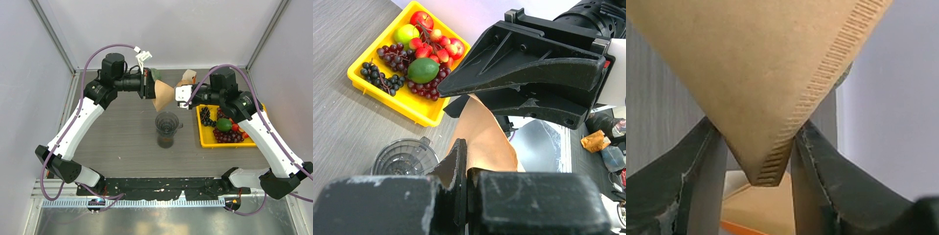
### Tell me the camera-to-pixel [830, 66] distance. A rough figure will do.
Approximately 12 centimetres.

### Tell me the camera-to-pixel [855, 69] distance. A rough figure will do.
Approximately 75 centimetres.

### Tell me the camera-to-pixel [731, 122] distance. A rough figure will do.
Approximately 13 centimetres.

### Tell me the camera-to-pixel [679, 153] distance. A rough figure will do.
Approximately 11 centimetres.

